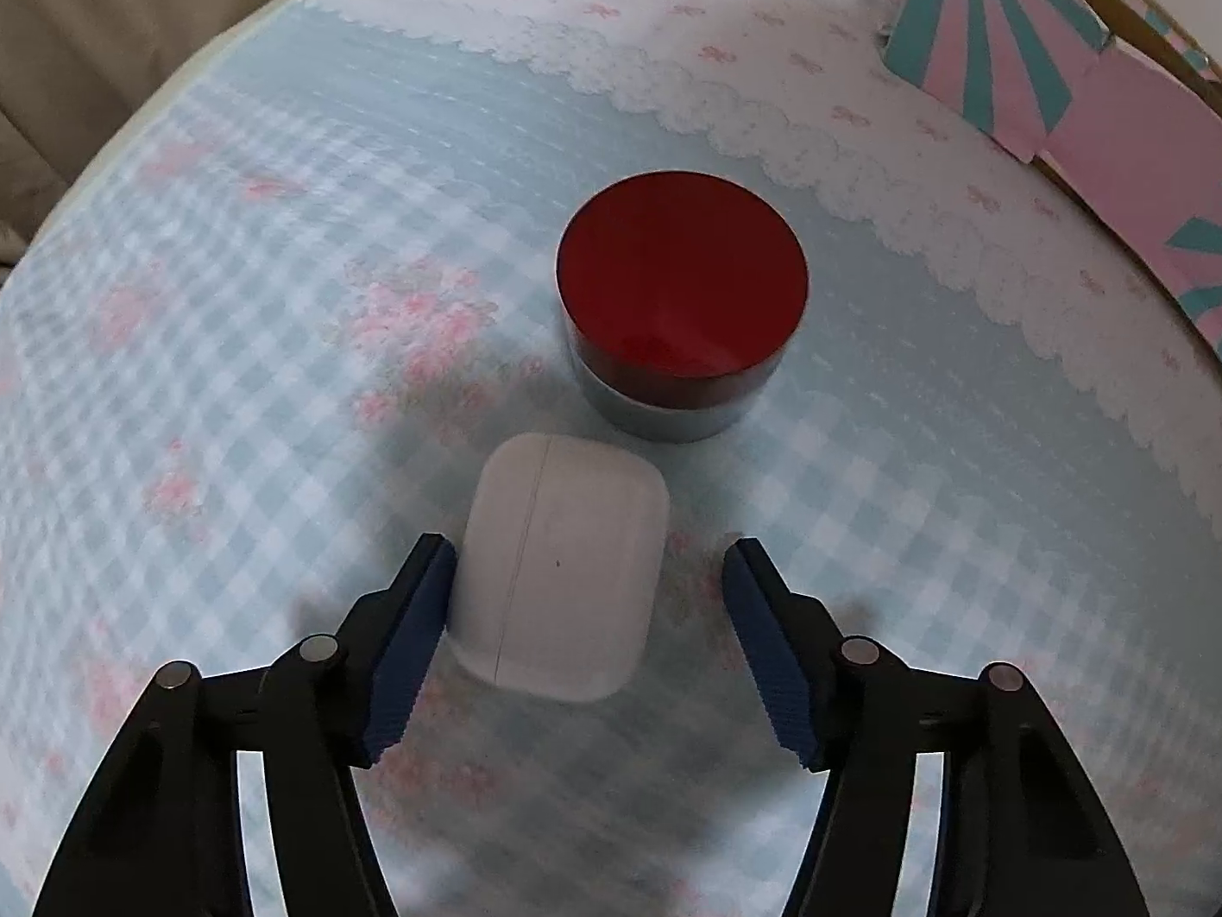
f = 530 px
The white earbud case has a width of 4.5 cm.
The distance from the white earbud case at (562, 566) to the red lid at (683, 312) is 6.0 cm.
From the viewpoint of this photo, the red lid is 11.0 cm away.
